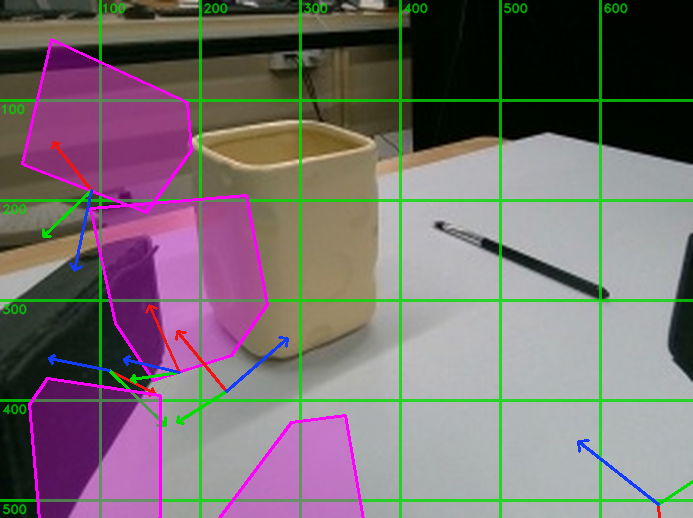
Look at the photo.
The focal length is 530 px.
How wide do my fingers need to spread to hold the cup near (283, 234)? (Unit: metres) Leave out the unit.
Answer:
0.095
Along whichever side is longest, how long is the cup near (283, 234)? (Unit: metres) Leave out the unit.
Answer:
0.135
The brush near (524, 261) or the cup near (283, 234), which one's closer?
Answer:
cup
